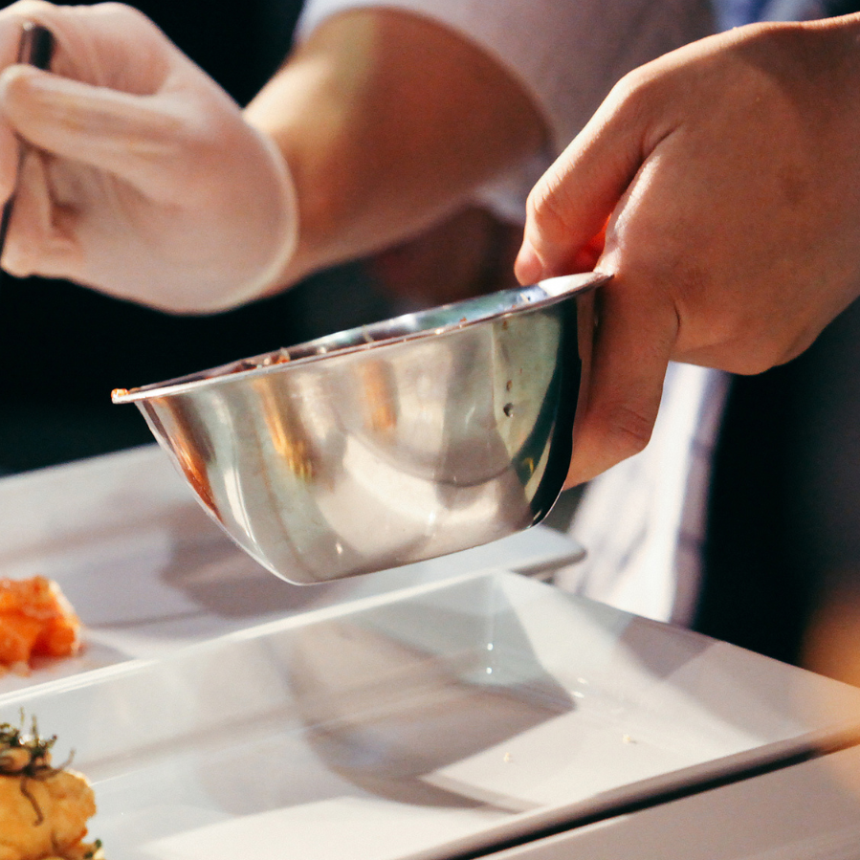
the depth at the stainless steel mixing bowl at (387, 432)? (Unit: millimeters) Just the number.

583

